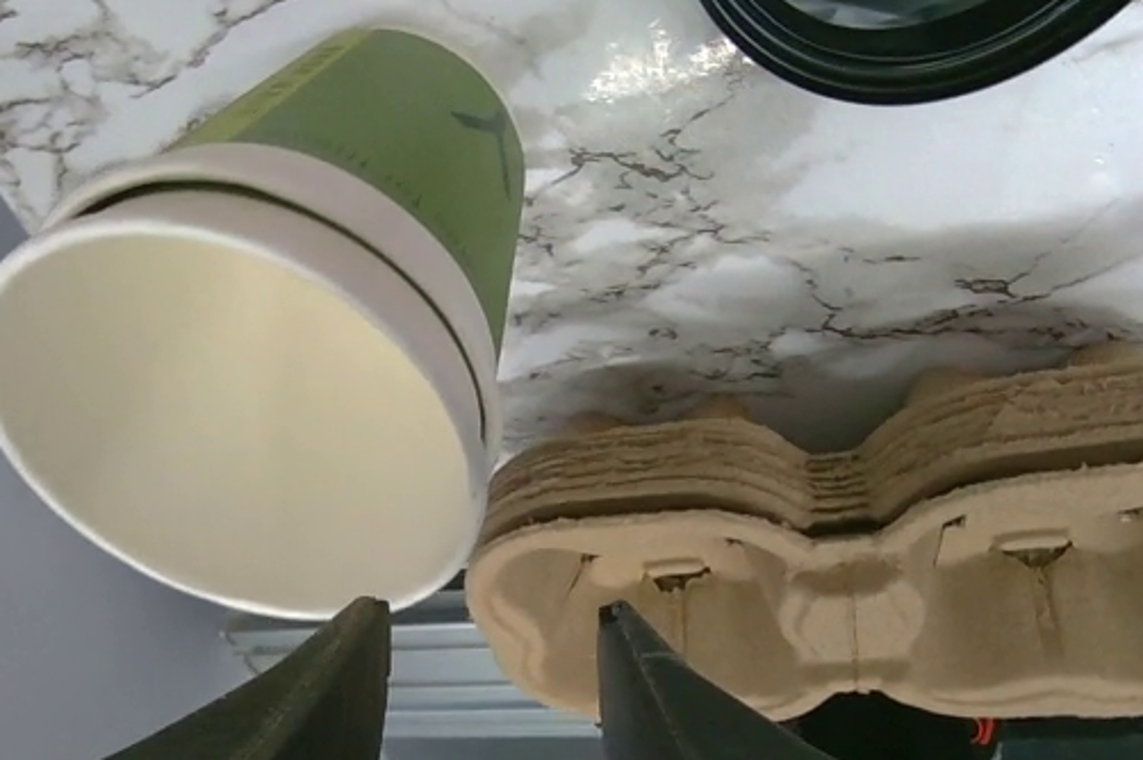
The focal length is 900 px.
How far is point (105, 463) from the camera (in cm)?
17.2
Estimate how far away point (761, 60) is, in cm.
17.6
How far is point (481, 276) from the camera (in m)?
0.167
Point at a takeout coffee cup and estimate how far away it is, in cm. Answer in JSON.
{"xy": [262, 331], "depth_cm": 20.6}
